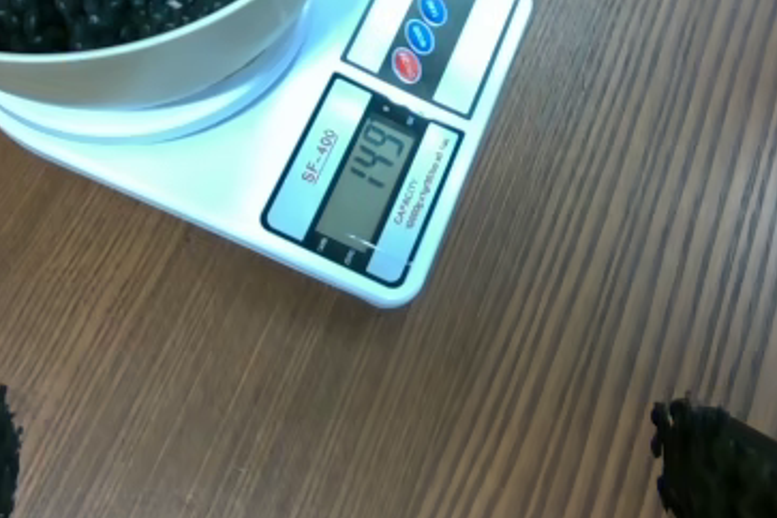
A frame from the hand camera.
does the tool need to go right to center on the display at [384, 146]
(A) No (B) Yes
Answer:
B
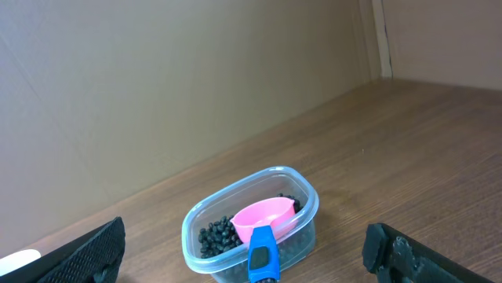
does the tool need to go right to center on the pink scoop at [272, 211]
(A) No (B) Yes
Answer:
B
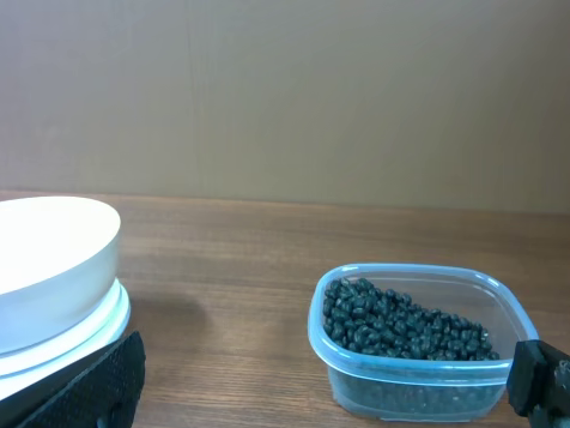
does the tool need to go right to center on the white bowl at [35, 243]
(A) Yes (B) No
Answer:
B
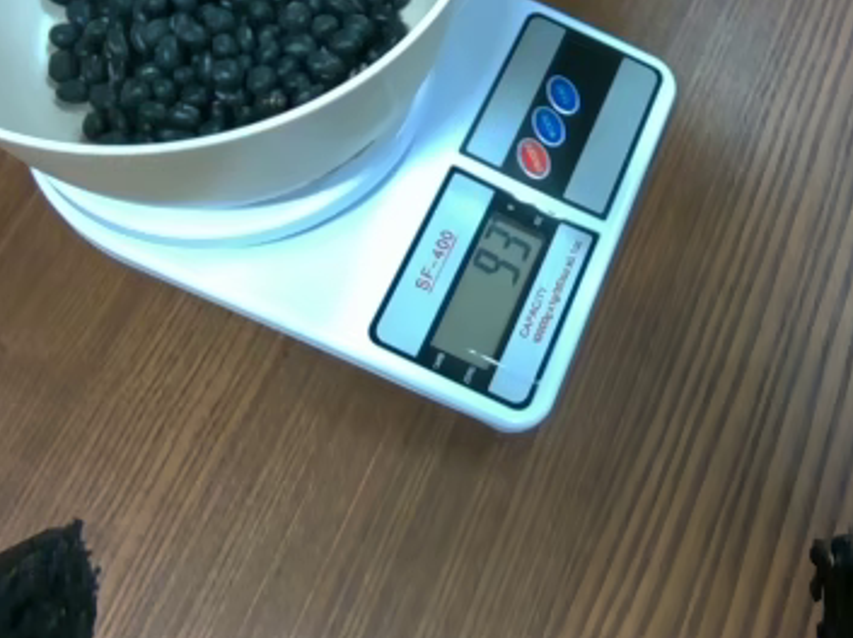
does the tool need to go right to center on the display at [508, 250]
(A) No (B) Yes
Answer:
B
